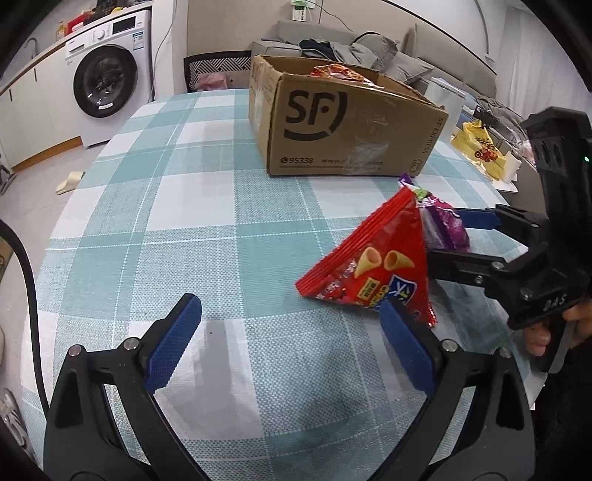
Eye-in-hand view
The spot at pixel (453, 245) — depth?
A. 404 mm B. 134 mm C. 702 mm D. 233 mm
B. 134 mm
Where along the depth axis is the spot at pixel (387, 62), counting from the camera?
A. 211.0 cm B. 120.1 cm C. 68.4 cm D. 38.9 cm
B. 120.1 cm
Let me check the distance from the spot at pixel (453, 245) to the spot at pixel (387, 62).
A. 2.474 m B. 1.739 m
B. 1.739 m
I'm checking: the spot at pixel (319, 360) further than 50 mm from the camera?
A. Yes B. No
A. Yes
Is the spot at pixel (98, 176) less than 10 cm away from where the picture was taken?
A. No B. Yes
A. No
